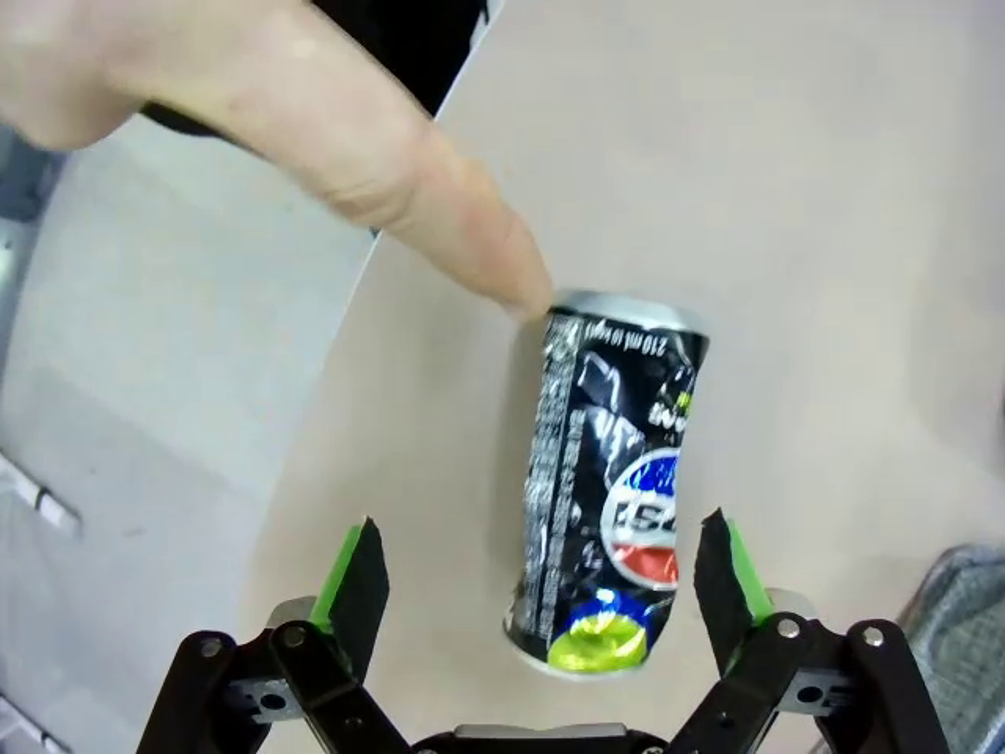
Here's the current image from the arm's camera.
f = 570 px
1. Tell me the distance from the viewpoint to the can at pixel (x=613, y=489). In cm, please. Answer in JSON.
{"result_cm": 15.2}
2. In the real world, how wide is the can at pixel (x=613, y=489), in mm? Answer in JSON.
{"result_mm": 44}
